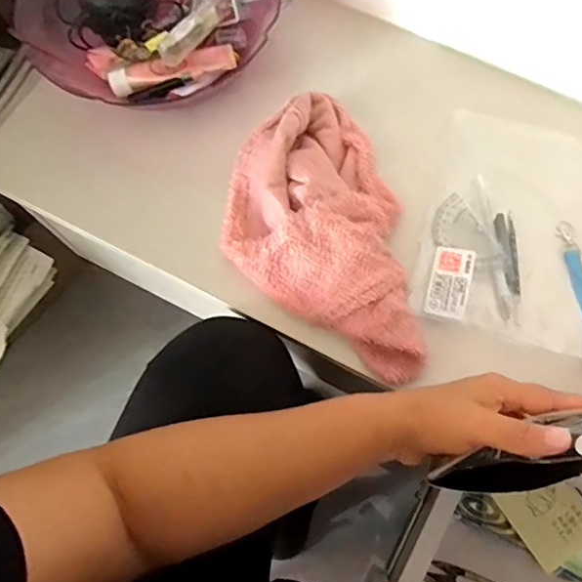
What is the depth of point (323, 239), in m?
0.448
